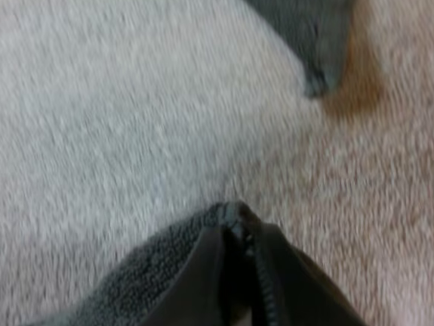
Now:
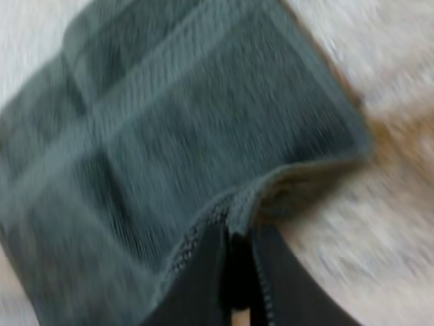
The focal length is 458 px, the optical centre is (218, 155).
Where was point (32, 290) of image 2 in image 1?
out of view
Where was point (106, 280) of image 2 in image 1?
out of view
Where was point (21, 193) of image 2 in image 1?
out of view
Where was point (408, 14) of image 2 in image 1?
out of view
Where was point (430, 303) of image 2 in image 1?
out of view
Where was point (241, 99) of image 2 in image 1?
out of view
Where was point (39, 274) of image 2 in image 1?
out of view
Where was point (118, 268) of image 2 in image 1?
out of view
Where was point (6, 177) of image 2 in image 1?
out of view
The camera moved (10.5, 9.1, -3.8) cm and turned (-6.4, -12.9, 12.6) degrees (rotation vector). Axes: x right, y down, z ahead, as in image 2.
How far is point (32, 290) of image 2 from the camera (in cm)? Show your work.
Same point in image 1: out of view, so can't triangulate
Depth ≈ 37.3 cm
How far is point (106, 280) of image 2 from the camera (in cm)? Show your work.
Same point in image 1: out of view, so can't triangulate
Depth ≈ 33.3 cm
